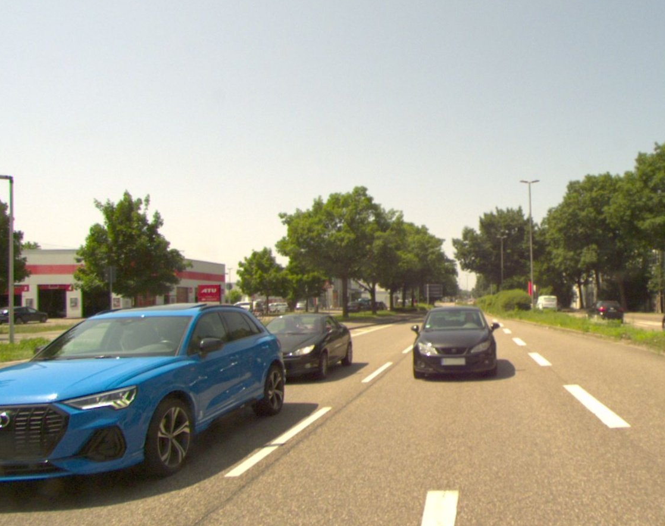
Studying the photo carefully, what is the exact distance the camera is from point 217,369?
658 cm

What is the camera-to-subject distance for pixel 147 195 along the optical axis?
39435mm

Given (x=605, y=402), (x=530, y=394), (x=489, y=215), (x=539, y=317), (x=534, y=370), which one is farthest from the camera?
(x=489, y=215)

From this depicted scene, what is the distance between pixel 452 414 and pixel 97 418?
4.53 metres

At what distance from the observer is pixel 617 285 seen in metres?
62.8

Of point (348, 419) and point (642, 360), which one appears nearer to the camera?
point (348, 419)

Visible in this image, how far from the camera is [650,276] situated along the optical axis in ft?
176

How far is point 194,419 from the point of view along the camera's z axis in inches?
235

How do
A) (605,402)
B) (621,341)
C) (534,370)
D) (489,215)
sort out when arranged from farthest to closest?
(489,215), (621,341), (534,370), (605,402)

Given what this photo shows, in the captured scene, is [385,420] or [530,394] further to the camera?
[530,394]

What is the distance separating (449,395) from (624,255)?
58.1 meters

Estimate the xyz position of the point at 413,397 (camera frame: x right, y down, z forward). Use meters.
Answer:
(1.46, 2.35, 9.33)

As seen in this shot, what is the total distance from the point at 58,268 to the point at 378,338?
161ft

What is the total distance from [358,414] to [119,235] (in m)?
32.7

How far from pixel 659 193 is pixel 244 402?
37565mm

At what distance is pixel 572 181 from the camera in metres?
60.0

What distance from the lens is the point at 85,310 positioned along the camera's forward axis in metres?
63.9

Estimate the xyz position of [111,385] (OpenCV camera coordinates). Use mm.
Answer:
(-1855, 1121, 5482)

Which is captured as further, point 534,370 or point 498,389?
point 534,370

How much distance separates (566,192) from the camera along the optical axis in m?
61.1

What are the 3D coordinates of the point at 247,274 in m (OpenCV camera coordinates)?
(-7.74, 1.42, 60.44)

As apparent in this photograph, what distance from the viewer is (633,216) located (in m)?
36.5

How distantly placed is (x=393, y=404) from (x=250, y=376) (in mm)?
2553
